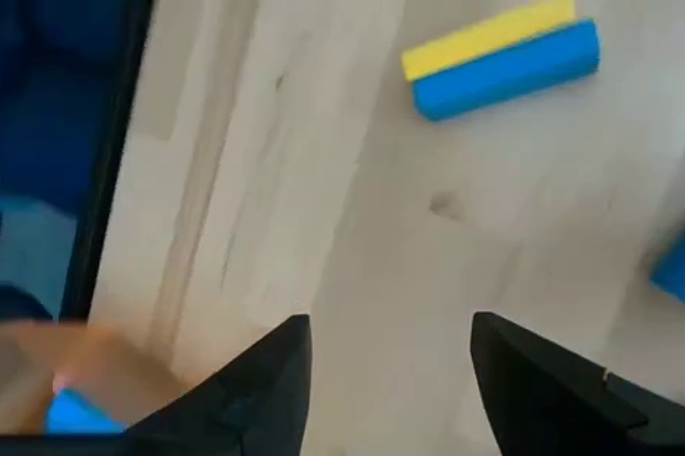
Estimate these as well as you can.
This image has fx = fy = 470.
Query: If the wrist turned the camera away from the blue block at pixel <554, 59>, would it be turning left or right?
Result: left
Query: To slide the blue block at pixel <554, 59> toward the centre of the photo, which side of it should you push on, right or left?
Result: right
